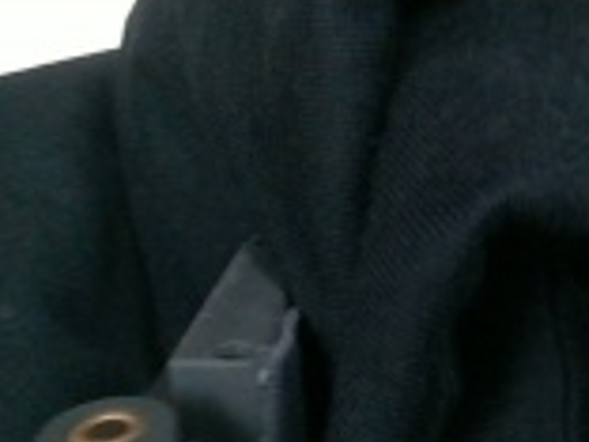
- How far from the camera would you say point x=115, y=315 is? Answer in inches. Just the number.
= 5.5
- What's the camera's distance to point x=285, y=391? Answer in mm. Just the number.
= 73
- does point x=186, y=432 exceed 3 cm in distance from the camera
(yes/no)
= Yes.
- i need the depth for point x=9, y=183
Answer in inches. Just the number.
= 5.7
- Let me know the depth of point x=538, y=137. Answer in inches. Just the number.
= 2.8
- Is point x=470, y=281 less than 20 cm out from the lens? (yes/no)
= Yes.
